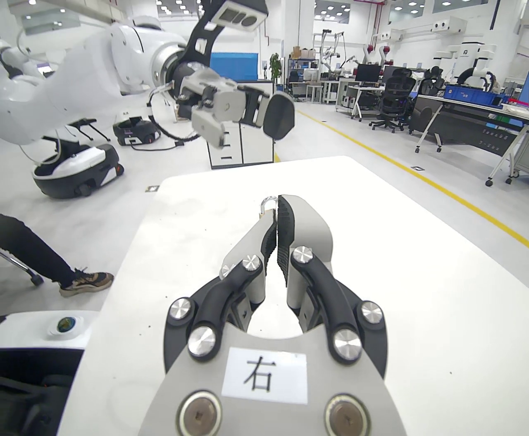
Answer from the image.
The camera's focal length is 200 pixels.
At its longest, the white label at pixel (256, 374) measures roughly 21 mm.
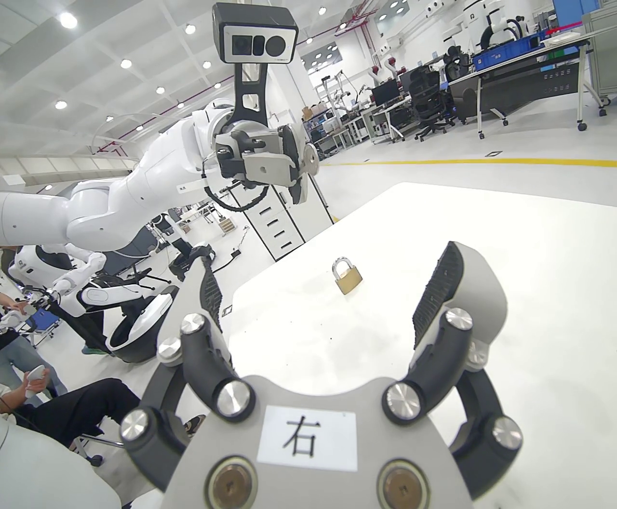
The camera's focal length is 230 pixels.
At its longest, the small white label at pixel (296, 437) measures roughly 21 mm.
